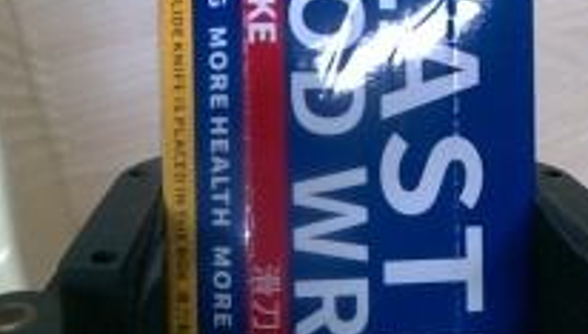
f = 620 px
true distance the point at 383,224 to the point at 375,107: 0.6 inches
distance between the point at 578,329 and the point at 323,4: 2.1 inches
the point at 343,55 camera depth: 3.4 inches
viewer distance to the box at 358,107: 3.4 inches
